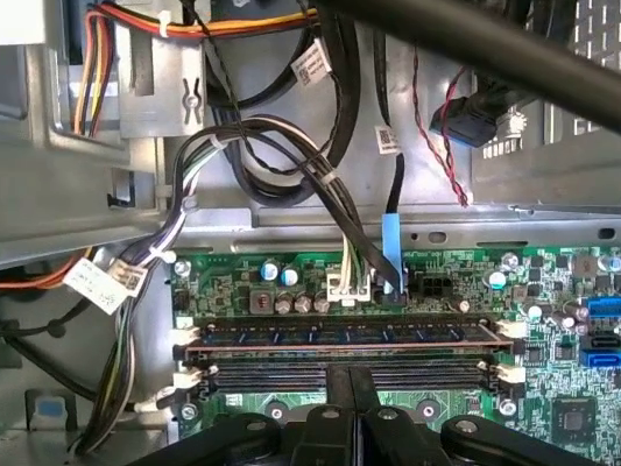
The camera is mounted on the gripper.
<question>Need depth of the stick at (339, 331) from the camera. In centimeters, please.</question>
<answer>~20.9 cm</answer>
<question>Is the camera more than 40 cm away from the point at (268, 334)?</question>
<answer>No</answer>
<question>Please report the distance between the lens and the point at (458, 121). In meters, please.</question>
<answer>~0.176 m</answer>
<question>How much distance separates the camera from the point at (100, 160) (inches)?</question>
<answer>~6.3 in</answer>
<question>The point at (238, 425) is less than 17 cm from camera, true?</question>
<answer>Yes</answer>
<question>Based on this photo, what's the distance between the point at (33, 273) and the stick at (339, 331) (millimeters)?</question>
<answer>~135 mm</answer>
